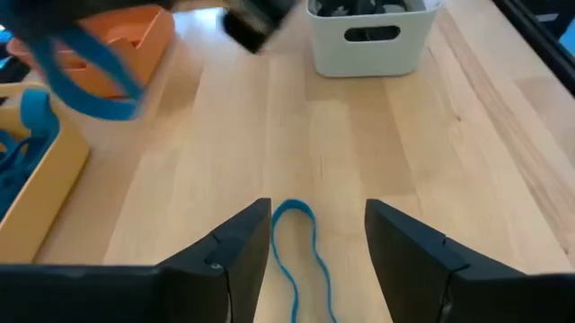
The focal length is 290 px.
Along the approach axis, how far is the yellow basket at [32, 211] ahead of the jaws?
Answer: 0.127 m
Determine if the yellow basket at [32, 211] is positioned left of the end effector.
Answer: yes
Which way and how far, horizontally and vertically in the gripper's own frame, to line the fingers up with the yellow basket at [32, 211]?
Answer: left 0.237 m / down 0.070 m
